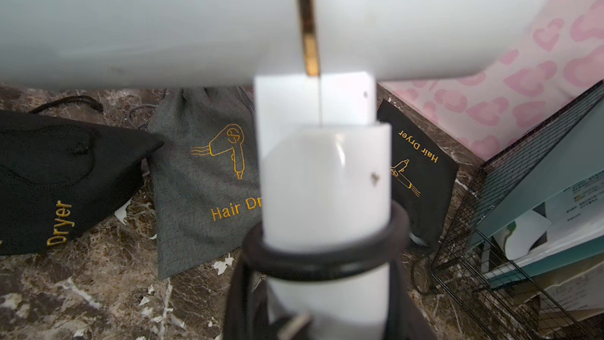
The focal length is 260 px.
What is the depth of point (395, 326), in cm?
6.6
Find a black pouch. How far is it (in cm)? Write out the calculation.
Pixel: (53, 172)
Opposite edges: (62, 119), (62, 243)
Span in the image = 243 - 119 = 124 px
True span ≈ 10.9 cm
Depth = focal length × true span / span in the image = 260 × 10.9 / 124 = 22.9 cm
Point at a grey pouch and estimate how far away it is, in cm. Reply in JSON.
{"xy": [205, 176], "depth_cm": 29.3}
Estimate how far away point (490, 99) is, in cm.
56.8
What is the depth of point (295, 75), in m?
0.061
